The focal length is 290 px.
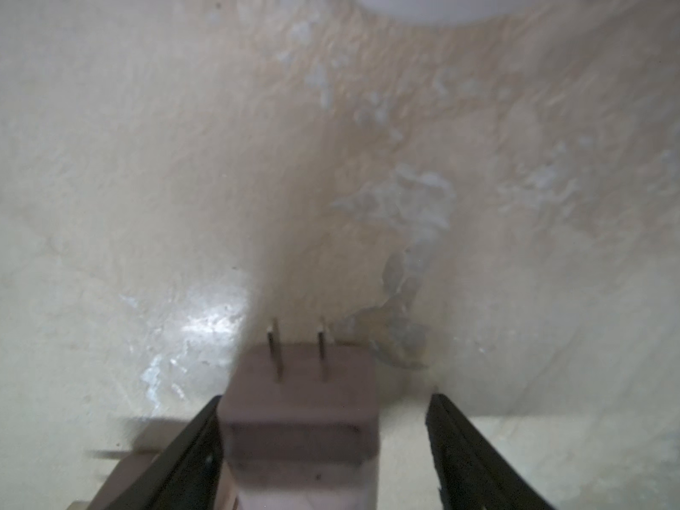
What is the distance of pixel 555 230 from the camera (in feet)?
0.262

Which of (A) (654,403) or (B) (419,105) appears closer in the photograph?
(B) (419,105)

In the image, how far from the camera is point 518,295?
86mm

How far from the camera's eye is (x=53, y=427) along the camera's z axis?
106 millimetres

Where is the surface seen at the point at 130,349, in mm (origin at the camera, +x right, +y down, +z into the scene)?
(-71, 30, 94)

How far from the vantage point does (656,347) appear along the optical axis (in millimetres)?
90

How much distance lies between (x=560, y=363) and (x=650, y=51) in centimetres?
7.9

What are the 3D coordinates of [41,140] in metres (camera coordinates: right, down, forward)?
(-0.081, -0.029, 0.074)

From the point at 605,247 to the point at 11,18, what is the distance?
161mm

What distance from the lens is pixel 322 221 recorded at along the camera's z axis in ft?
0.262

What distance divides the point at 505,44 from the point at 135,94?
0.295 ft

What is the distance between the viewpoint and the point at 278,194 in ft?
0.255

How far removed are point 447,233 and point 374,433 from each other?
52mm

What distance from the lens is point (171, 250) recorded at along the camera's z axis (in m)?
0.083

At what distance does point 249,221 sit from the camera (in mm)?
80

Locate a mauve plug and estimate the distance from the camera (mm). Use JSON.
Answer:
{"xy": [305, 406], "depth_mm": 73}
